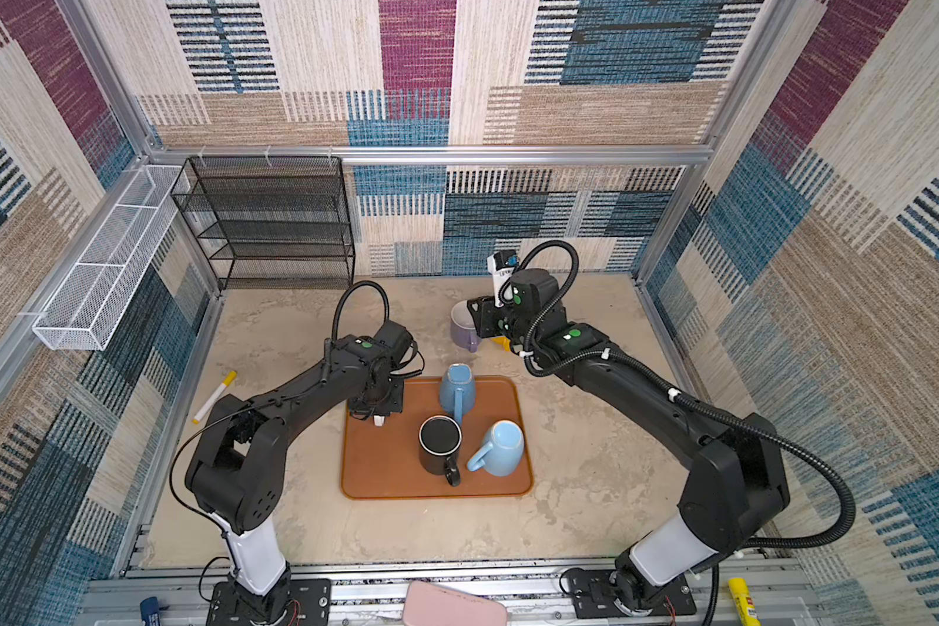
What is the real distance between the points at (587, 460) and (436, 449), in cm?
33.2
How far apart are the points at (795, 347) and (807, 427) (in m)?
0.135
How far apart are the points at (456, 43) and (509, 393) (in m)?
0.703
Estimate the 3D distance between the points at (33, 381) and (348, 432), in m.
0.533
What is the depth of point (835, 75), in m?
0.688
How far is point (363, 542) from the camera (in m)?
0.815
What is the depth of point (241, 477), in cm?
47.7
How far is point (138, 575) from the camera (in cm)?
81.4
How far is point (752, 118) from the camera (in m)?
0.857
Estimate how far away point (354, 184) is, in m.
1.052
